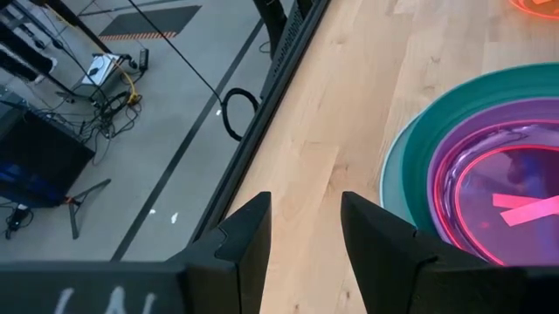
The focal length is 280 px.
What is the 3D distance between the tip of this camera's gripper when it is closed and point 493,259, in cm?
19.4

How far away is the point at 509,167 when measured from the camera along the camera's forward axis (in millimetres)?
252

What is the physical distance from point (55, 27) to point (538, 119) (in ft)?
15.05

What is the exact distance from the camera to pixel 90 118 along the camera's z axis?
99.13 inches

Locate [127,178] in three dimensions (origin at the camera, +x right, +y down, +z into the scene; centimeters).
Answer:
(-104.4, 12.3, 189.7)

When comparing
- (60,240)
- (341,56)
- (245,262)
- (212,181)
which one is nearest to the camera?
(245,262)

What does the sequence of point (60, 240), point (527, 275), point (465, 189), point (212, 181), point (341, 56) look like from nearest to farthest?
point (527, 275), point (465, 189), point (341, 56), point (212, 181), point (60, 240)

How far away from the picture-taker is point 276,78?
44.4 centimetres

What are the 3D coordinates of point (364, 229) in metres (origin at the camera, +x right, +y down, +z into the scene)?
(0.025, 0.021, 0.084)

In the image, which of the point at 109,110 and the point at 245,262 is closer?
the point at 245,262

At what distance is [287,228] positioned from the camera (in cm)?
32.1

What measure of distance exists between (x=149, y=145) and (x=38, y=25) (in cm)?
261.2

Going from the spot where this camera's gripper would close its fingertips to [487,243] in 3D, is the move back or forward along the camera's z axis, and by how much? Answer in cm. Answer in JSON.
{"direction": "forward", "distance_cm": 11.6}

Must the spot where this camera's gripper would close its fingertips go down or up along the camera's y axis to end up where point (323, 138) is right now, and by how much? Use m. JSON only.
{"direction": "up", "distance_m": 0.048}

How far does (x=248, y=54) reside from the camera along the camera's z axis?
2259 millimetres

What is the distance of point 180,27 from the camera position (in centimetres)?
297.3

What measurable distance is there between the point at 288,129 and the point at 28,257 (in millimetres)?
2232

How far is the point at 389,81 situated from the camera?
0.39 m

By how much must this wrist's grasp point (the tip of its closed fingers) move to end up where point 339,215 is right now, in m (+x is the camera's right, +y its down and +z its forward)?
(0.052, 0.042, 0.198)

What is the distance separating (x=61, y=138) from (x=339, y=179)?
2.38m

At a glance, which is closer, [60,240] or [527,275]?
[527,275]

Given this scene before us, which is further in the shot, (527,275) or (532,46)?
(532,46)

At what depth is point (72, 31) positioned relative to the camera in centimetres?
345.0

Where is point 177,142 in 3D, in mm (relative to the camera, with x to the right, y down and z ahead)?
(-710, -120, 1927)

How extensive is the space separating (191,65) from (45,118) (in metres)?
1.12

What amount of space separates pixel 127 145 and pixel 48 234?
763mm

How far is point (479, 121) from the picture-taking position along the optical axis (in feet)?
0.88
